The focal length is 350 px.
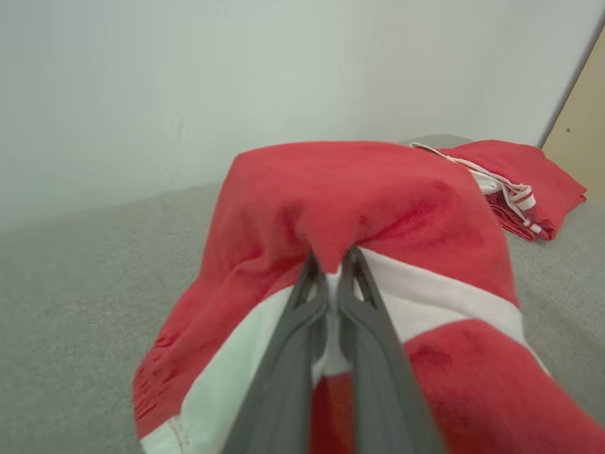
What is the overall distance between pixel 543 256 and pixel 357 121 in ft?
1.292

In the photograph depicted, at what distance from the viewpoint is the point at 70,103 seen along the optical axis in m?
0.382

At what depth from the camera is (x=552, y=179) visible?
39.7 cm

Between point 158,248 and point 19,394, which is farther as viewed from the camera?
point 158,248

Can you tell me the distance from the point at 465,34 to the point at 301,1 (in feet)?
1.218

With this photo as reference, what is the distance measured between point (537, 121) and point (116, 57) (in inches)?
42.33

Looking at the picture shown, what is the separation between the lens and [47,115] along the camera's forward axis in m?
0.376

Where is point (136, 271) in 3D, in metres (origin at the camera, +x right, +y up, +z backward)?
(-0.109, -0.029, -0.238)

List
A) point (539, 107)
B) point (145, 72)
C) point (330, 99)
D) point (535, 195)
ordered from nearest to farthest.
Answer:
point (535, 195) → point (145, 72) → point (330, 99) → point (539, 107)

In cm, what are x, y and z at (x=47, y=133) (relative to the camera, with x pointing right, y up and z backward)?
(-27.4, 10.0, -38.6)

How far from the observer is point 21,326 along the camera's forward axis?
195 millimetres

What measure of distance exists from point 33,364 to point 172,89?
344mm

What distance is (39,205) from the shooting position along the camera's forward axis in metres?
0.417

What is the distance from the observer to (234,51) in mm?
443

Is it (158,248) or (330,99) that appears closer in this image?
(158,248)

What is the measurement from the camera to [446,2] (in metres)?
0.574

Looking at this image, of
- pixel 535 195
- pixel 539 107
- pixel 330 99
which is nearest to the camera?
pixel 535 195

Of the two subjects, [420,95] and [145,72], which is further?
[420,95]

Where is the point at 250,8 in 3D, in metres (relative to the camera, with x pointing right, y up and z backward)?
(-0.064, 0.268, -0.424)

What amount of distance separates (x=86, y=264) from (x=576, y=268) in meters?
0.408

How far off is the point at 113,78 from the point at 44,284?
26.5 centimetres

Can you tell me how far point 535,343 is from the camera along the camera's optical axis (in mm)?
229

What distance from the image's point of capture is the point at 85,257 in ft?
0.805
